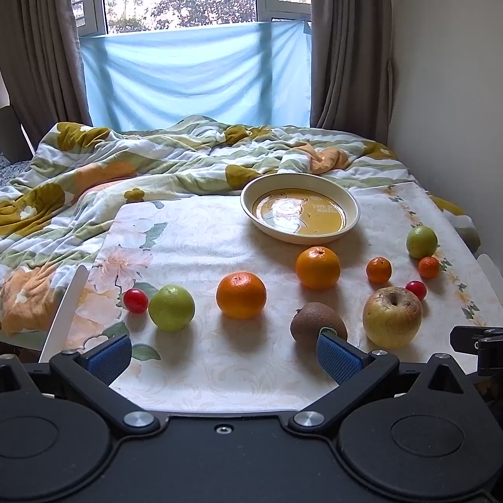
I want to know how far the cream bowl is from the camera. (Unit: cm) roughly 51.2 cm
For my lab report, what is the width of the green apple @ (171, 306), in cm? roughly 5.1 cm
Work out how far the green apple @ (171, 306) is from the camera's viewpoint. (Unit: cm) roughly 30.5 cm
